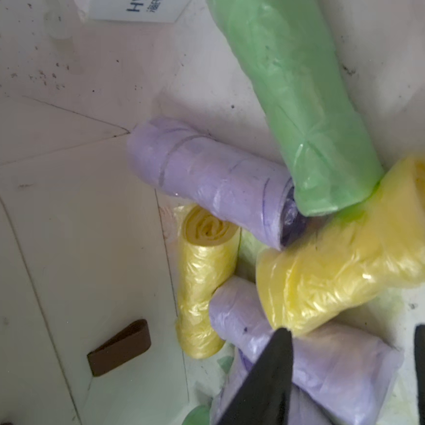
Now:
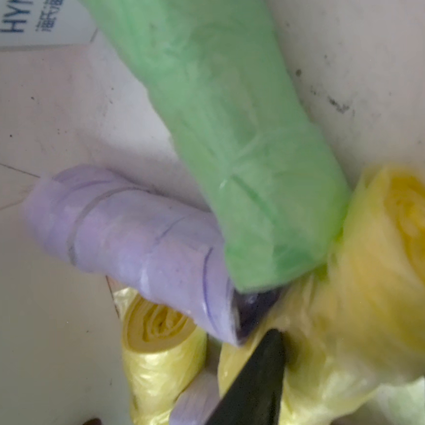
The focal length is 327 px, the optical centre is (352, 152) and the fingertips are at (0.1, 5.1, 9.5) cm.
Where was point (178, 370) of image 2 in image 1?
[219, 266]
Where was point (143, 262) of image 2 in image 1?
[218, 185]
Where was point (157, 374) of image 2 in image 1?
[204, 264]
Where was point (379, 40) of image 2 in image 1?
[377, 27]
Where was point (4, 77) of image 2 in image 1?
[95, 44]
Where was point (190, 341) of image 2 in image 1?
[228, 245]
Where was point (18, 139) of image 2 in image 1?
[99, 94]
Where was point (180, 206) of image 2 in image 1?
[240, 151]
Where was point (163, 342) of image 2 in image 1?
[210, 241]
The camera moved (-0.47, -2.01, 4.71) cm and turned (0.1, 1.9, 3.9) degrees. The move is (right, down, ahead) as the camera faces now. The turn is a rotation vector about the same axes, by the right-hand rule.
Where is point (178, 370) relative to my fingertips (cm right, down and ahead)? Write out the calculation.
Match in image 1: (219, 266)
Lens distortion: small
Corrected for the turn = (219, 266) rotated by (-0.1, -1.9, -3.9) degrees = (214, 278)
Parallax in y = 278 − 370 = -92 px
Pixels from centre = 278 − 152 = 126 px
Depth = (focal length × move down − pixels from centre × move ahead) ÷ parallax = (327 × (-2.01) − 126 × 4.71) ÷ (-92) = (-657.27 − 593.46) ÷ (-92) = -1250.73 ÷ (-92) = 13.6 cm
Right of the camera ≈ -7.2 cm
Down from the camera ≈ 8.5 cm
Offset = (right, down, depth) − fingertips = (-7.2, 8.5, 13.6) − (0.1, 5.1, 9.5) = (-7.3, 3.4, 4.1) cm
Between the fingers? no
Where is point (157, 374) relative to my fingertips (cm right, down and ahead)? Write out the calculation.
Match in image 1: (204, 264)
Lens distortion: small
Corrected for the turn = (204, 264) rotated by (-0.1, -1.9, -3.9) degrees = (199, 277)
Parallax in y = 277 − 374 = -97 px
Pixels from centre = 277 − 152 = 125 px
Depth = (focal length × move down − pixels from centre × move ahead) ÷ parallax = (327 × (-2.01) − 125 × 4.71) ÷ (-97) = (-657.27 − 588.75) ÷ (-97) = -1246.02 ÷ (-97) = 12.8 cm
Right of the camera ≈ -7.6 cm
Down from the camera ≈ 8.0 cm
Offset = (right, down, depth) − fingertips = (-7.6, 8.0, 12.8) − (0.1, 5.1, 9.5) = (-7.7, 2.9, 3.3) cm
Between the fingers? no
